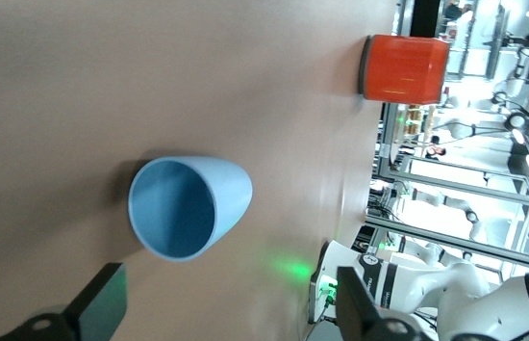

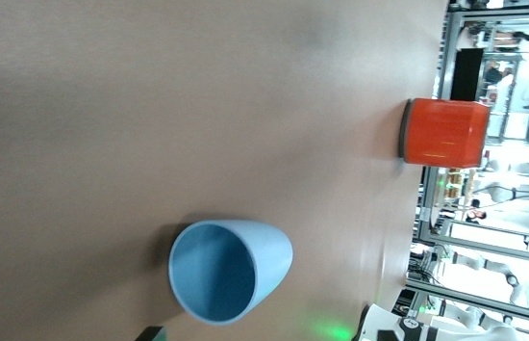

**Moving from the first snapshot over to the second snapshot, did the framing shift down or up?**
up

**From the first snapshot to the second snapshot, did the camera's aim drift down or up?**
up

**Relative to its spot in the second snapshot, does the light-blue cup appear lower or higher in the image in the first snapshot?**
higher

